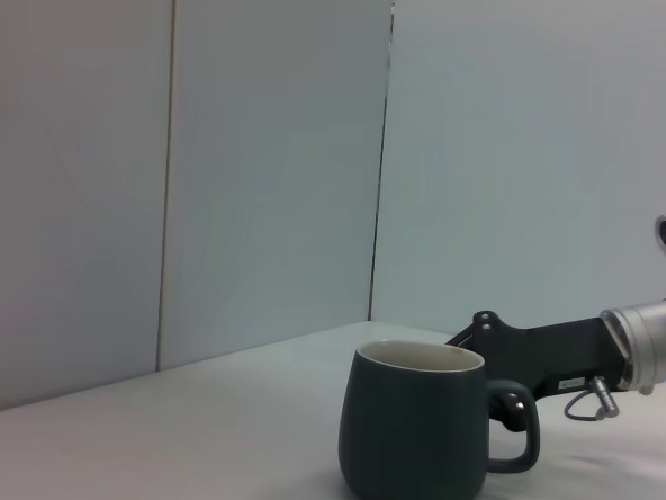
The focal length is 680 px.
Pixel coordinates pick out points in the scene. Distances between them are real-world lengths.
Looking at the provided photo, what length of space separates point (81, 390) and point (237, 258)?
216 mm

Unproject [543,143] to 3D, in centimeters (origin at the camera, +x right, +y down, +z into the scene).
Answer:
(26.1, -13.2, 85.9)

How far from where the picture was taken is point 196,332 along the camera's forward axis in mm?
697

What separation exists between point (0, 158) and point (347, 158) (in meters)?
0.47

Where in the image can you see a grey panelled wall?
(273,146)

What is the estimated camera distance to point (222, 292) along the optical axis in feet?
2.37

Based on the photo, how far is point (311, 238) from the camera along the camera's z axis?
2.783ft

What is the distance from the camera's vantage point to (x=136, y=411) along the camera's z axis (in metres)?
0.55

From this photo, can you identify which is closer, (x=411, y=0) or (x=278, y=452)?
(x=278, y=452)

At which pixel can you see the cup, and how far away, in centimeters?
(413,439), 39.6 centimeters

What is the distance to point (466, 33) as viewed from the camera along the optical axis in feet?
2.95

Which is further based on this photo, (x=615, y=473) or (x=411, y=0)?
(x=411, y=0)

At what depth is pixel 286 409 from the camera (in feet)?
1.89

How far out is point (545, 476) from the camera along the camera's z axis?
47.3 centimetres

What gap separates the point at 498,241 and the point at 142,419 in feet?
1.76

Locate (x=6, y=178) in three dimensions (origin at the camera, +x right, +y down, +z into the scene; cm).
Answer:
(-24.1, -5.3, 50.7)

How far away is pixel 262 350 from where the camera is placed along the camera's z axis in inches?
30.49

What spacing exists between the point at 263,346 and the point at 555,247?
381 mm
